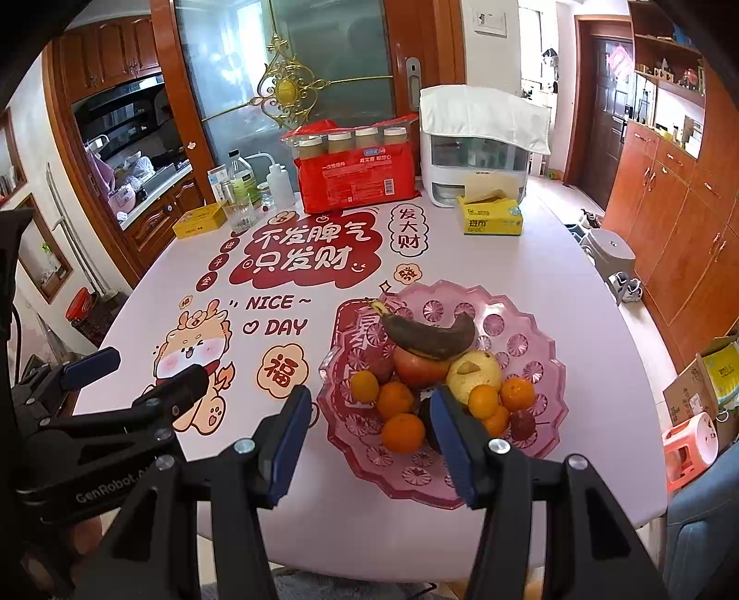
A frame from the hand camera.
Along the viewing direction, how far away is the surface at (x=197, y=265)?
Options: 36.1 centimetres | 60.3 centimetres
60.3 centimetres

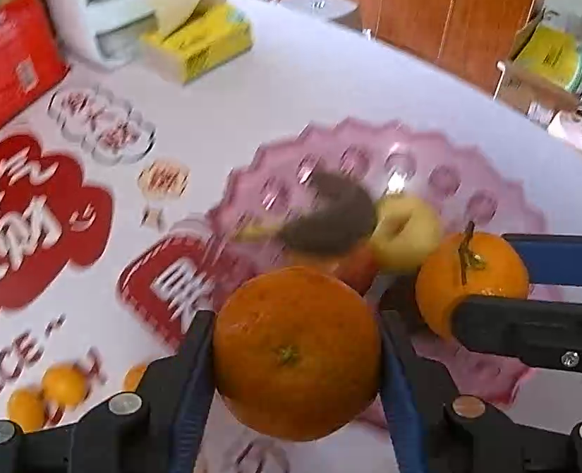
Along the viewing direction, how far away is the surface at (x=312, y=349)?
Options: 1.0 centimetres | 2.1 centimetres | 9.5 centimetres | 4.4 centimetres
9.5 centimetres

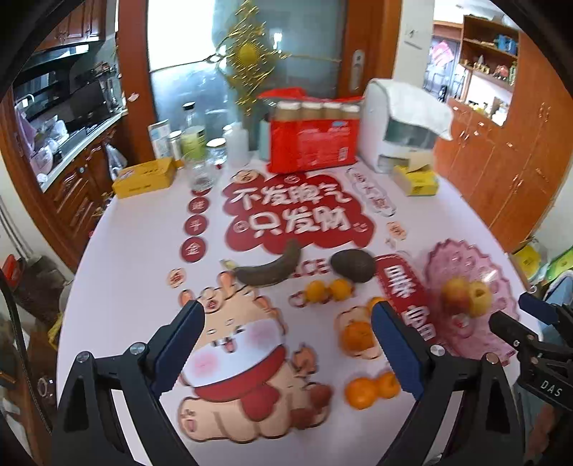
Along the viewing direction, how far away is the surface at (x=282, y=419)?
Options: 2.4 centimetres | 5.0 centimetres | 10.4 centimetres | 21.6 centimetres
21.6 centimetres

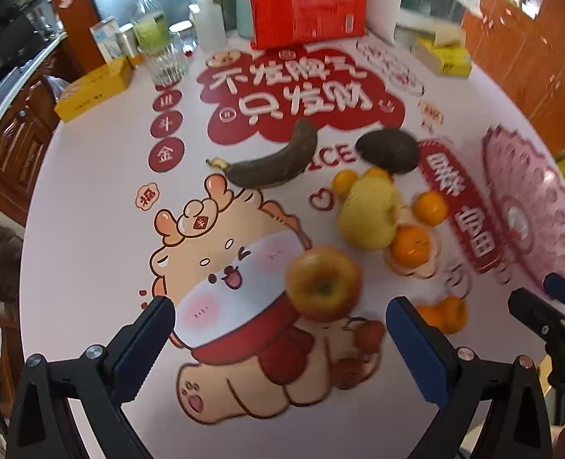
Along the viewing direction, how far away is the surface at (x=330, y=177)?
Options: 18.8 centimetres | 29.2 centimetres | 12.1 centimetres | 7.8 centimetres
29.2 centimetres

